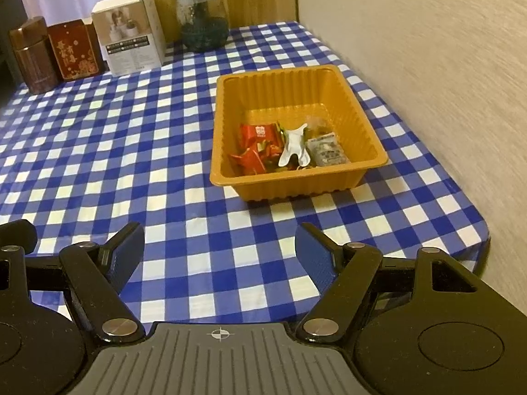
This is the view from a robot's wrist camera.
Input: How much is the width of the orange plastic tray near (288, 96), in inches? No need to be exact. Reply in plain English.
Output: Around 8 inches, I'd say.
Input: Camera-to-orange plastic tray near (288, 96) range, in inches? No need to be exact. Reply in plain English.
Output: Around 24 inches.
